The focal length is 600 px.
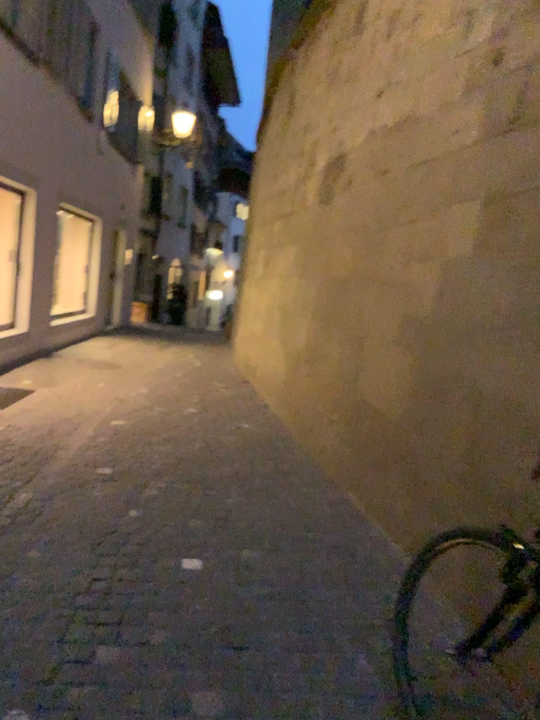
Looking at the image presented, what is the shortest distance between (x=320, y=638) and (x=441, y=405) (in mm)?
1137

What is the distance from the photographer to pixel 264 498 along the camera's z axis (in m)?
3.67

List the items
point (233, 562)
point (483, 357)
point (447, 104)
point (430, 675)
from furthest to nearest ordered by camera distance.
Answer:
point (447, 104) > point (233, 562) > point (483, 357) > point (430, 675)

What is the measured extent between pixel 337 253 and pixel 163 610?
9.25 ft

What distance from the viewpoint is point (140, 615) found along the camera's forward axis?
2.33 metres

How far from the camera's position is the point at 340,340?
410cm

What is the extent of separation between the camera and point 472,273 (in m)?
2.64

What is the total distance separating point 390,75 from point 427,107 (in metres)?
0.76

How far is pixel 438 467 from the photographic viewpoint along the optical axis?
2713mm

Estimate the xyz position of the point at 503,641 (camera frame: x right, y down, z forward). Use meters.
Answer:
(0.62, 0.77, 1.60)

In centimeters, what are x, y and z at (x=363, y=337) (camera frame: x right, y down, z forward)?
(58, -9, 373)

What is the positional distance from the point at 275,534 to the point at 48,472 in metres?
1.58

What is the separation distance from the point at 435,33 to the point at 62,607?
339 cm

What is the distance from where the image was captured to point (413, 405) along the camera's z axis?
3010mm

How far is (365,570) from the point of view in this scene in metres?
2.84

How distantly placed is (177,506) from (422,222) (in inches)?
81.5

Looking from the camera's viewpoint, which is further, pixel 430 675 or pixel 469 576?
pixel 430 675

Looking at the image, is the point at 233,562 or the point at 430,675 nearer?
the point at 430,675

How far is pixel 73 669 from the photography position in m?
2.01

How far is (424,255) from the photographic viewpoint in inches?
122

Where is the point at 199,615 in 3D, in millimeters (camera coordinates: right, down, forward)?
(-272, 1037, 2361)

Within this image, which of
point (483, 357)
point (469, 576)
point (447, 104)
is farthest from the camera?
point (447, 104)

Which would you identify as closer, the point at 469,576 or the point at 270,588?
the point at 469,576
